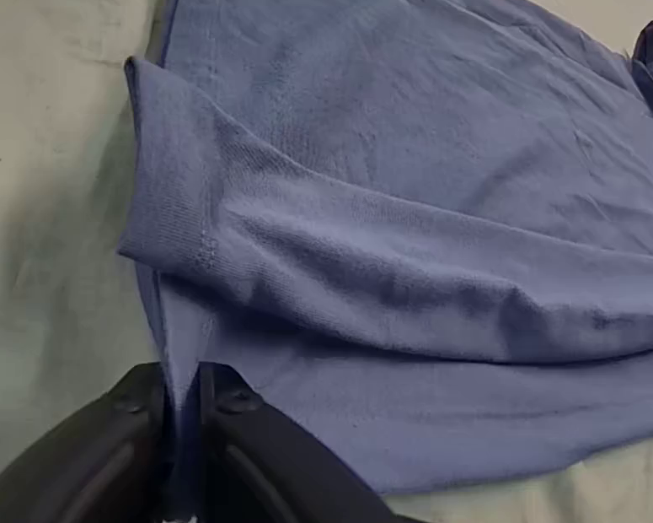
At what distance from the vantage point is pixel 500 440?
0.19m

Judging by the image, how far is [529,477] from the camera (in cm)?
19.2

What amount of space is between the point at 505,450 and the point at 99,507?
0.549 ft

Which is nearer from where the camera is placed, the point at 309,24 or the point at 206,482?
the point at 206,482

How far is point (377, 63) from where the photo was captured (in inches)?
8.72

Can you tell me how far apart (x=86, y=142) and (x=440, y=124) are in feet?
0.53

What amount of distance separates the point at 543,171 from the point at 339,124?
0.425 feet

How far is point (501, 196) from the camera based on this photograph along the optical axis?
22.7 cm

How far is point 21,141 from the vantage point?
140 millimetres

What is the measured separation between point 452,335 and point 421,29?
0.550ft

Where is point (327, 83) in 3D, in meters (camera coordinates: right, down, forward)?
(0.003, -0.078, 0.203)

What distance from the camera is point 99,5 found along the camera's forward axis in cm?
17.2

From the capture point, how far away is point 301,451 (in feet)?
0.27

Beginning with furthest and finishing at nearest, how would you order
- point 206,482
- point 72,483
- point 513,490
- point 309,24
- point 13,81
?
1. point 309,24
2. point 513,490
3. point 13,81
4. point 206,482
5. point 72,483

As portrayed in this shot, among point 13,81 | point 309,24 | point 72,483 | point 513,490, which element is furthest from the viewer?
point 309,24

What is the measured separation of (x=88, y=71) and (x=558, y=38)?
34.3 cm

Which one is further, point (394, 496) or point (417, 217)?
point (417, 217)

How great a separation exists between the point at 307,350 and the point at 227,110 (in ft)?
0.31

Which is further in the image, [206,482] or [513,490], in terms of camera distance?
[513,490]

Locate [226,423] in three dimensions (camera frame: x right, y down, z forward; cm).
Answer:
(-1.7, 3.1, 8.5)

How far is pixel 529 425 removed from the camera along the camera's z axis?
196mm

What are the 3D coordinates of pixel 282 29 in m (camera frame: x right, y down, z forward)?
(-0.017, -0.107, 0.204)

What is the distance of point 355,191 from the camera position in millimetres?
182
